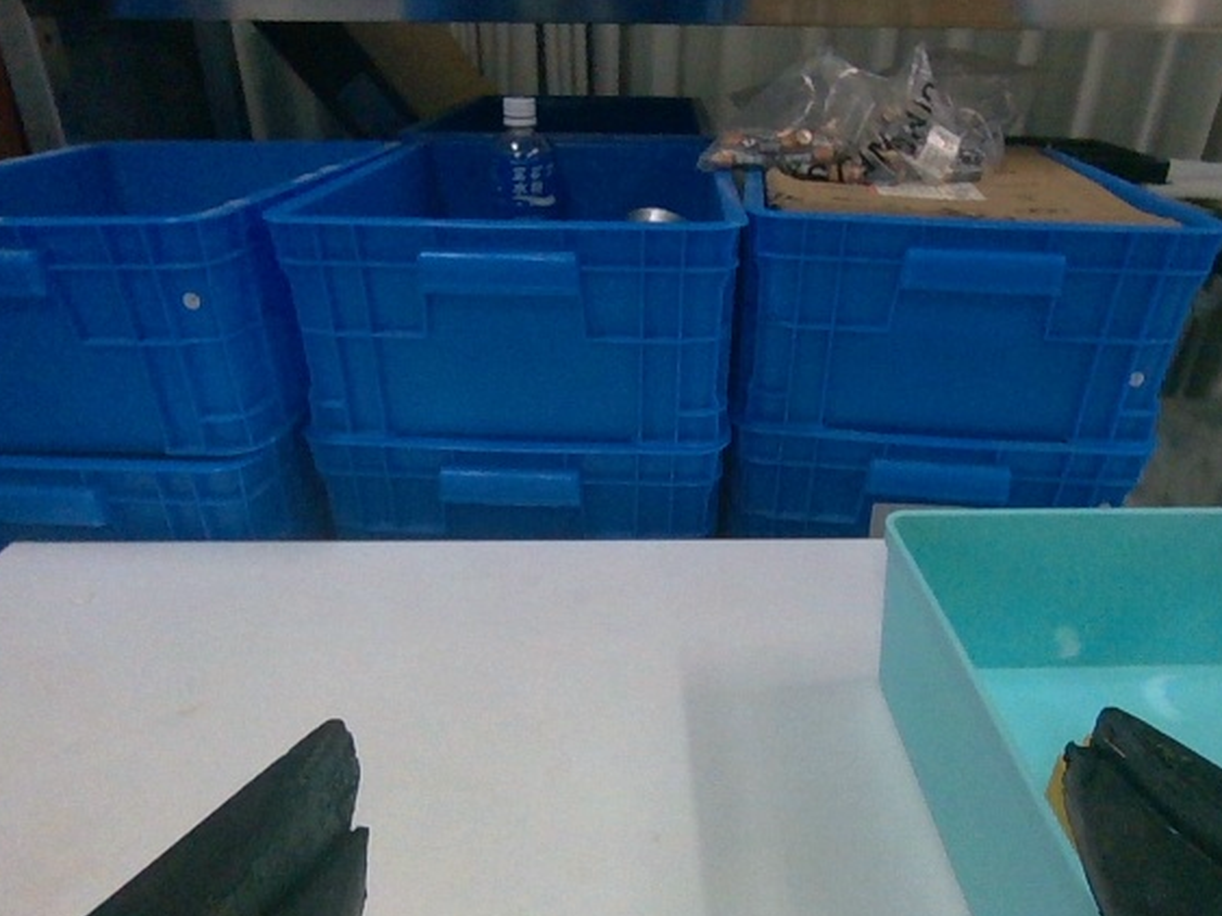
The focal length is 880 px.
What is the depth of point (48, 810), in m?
0.410
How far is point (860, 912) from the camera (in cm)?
36.3
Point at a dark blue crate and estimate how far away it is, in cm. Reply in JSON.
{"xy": [398, 489], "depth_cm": 66.2}
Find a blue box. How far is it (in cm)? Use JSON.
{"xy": [450, 317], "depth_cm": 59.1}
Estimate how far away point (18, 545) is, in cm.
60.5
